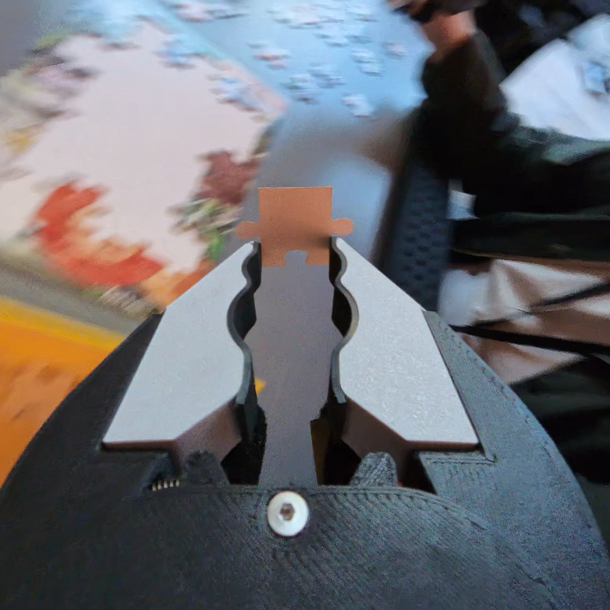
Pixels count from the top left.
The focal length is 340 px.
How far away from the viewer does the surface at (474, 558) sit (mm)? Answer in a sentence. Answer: That's 49 mm.
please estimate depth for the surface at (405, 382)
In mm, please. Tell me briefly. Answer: About 77 mm.
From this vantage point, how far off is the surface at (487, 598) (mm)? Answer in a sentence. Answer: The depth is 46 mm.
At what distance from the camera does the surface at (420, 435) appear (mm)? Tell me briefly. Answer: Maybe 67 mm.
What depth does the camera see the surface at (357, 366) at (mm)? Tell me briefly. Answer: Around 80 mm.
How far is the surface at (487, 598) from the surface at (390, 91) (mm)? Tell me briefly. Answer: Approximately 609 mm.
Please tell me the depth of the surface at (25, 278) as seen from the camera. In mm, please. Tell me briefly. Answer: Around 242 mm.
